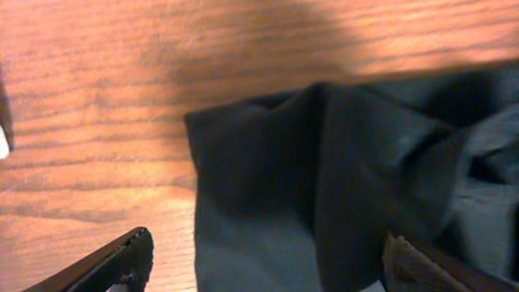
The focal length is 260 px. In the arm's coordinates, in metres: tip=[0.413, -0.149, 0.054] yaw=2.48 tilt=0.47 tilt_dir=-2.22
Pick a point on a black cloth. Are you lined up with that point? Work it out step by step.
Black cloth: at (336, 163)
Spot straight below the gripper: (259, 224)
Offset right in the image ≈ 0.032 m
Offset up in the image ≈ 0.027 m
Image right, in the arm's axes = (cos(yaw), sin(yaw)) = (cos(2.48), sin(2.48)) = (-0.789, 0.614)
Image up, in the arm's axes = (-sin(yaw), cos(yaw)) = (-0.614, -0.789)
Move = offset right · image right + offset up · image up = 0.032 · (-0.789, 0.614) + 0.027 · (-0.614, -0.789) = (-0.042, -0.002) m
New position = tip + move = (0.413, -0.149) + (-0.042, -0.002) = (0.371, -0.151) m
Distance to move = √((-0.042)² + (-0.002)²) = 0.042 m
Lined up (within 0.02 m)? 0.042 ≥ 0.02, so no
